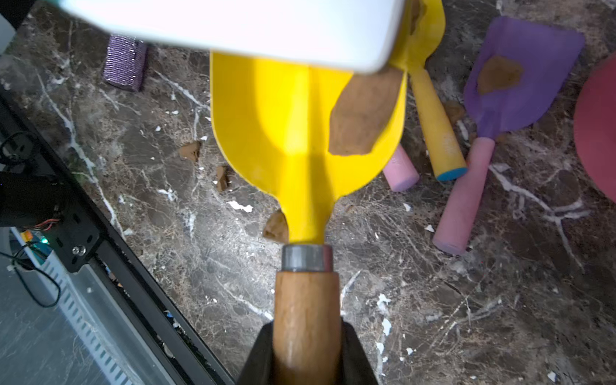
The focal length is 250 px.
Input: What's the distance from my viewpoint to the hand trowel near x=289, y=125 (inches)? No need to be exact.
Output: Maybe 4in.
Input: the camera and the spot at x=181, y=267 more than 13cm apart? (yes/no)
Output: Yes
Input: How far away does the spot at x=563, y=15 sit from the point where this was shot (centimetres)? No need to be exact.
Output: About 24cm.
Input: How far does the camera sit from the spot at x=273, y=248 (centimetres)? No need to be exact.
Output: Roughly 28cm from the viewpoint.
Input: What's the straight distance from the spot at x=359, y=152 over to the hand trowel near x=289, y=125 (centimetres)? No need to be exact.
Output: Close to 3cm.
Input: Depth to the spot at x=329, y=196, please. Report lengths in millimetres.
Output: Approximately 87mm.
